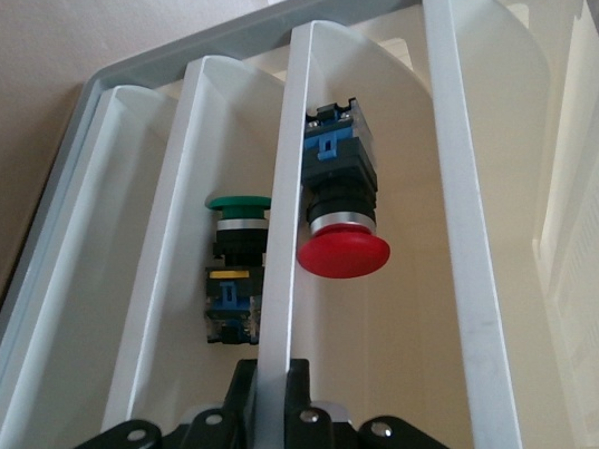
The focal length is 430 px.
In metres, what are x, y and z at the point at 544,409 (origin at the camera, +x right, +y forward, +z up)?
(0.210, 0.367, -0.159)

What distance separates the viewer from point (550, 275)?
1.286 feet

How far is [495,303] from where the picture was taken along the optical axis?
131mm

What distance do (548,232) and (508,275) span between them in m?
0.067

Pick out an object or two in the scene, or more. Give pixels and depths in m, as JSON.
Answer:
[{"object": "drawer", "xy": [293, 152], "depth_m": 0.186}, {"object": "green-capped button", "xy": [238, 207], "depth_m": 0.227}, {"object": "red-capped button", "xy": [340, 250], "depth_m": 0.174}]

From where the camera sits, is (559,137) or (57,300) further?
(559,137)

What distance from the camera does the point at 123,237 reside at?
26.0cm

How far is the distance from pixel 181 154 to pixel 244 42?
0.074 m

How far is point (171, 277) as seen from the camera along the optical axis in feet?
0.643

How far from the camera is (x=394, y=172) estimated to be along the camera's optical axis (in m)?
0.304

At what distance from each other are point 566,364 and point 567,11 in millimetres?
302

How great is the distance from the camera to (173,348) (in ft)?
0.627

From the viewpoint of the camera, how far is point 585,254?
0.935 ft

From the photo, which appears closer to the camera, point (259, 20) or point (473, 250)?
point (473, 250)

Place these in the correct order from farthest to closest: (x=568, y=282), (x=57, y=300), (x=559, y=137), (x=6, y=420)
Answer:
(x=568, y=282) → (x=559, y=137) → (x=57, y=300) → (x=6, y=420)

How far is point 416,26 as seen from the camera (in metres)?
0.221

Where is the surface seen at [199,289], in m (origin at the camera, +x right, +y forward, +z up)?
(-0.050, 0.216, -0.032)

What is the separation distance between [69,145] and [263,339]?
0.580ft
